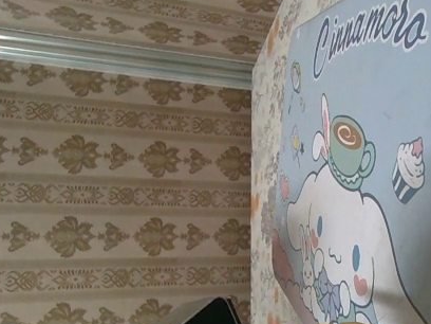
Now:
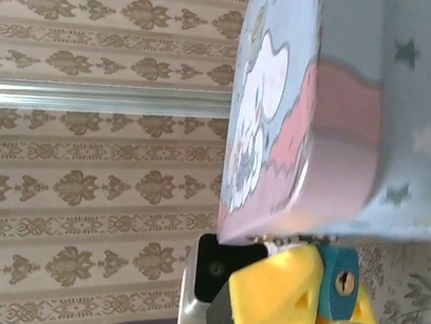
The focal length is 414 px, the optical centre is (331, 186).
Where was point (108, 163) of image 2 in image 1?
[110, 130]
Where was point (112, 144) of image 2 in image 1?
[116, 109]
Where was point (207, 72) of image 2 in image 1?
[222, 41]
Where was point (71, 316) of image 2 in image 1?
[70, 287]
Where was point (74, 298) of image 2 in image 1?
[73, 269]
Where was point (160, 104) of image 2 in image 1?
[168, 68]
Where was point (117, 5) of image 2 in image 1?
out of view
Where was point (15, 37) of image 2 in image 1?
out of view
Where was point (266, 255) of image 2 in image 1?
out of view
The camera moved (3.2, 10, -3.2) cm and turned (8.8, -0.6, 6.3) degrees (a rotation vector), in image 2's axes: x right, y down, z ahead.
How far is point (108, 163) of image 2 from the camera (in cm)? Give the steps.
Match in image 1: (110, 130)
Lens distortion: small
With the camera's turn undone = (110, 130) rotated by (-8.8, 0.6, -6.3) degrees = (115, 218)
Parallax in y = 218 − 163 = 55 px
Pixels from centre = 218 − 186 = 32 px
Depth = (focal length × move down − pixels from centre × move ahead) ÷ parallax = (414 × 10 − 32 × (-3.2)) ÷ 55 = (4140 − (-102.4)) ÷ 55 = 4242.4 ÷ 55 = 77.1 cm
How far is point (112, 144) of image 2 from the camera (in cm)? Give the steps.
Match in image 1: (116, 109)
Lens distortion: small
With the camera's turn undone = (116, 109) rotated by (-8.8, 0.6, -6.3) degrees = (120, 197)
Parallax in y = 197 − 144 = 53 px
Pixels from centre = 197 − 186 = 11 px
Depth = (focal length × move down − pixels from centre × move ahead) ÷ parallax = (414 × 10 − 11 × (-3.2)) ÷ 53 = (4140 − (-35.2)) ÷ 53 = 4175.2 ÷ 53 = 78.8 cm
